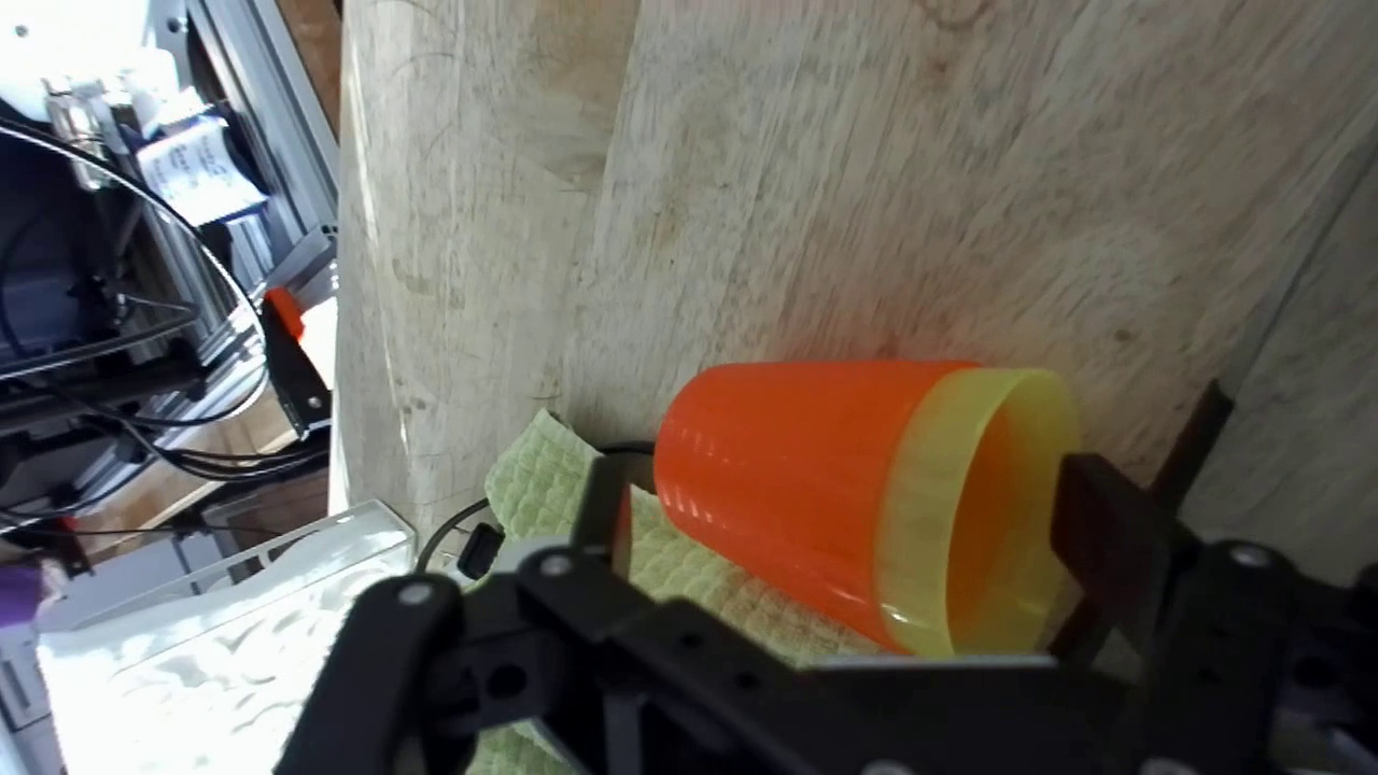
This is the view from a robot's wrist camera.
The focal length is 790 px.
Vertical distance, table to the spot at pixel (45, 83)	1.1 in
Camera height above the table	8.4 in
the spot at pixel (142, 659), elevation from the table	5.4 in
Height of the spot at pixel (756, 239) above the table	0.0 in
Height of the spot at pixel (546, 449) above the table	0.9 in
